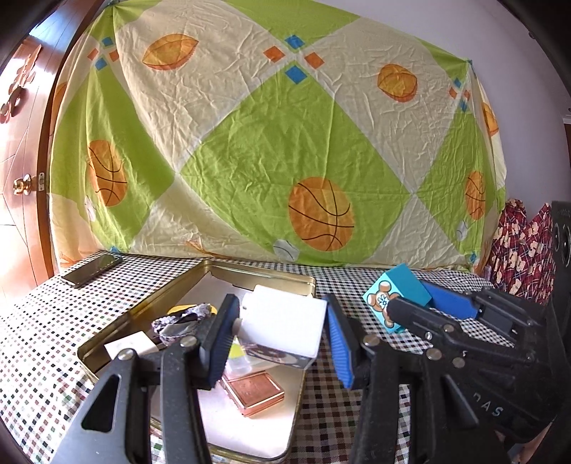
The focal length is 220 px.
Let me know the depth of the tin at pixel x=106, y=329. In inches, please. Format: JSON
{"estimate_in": 6.5}
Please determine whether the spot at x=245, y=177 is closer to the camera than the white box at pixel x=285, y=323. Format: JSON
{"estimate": false}
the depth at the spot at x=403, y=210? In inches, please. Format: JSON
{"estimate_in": 18.6}
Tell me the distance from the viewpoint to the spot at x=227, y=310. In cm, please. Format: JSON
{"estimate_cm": 10.0}
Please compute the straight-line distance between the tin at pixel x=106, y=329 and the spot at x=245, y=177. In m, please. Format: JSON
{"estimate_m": 0.359}
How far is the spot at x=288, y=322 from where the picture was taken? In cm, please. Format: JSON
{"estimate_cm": 9.8}
